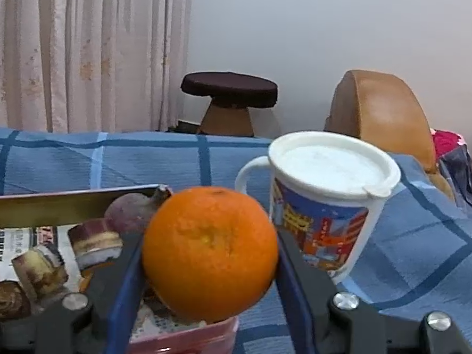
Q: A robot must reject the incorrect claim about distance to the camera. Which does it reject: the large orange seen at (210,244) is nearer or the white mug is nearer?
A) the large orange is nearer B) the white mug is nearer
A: B
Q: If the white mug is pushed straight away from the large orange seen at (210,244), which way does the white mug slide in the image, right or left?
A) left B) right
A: B
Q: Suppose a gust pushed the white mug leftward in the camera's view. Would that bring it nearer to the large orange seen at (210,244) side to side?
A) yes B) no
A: A
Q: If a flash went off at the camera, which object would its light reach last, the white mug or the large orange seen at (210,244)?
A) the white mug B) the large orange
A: A
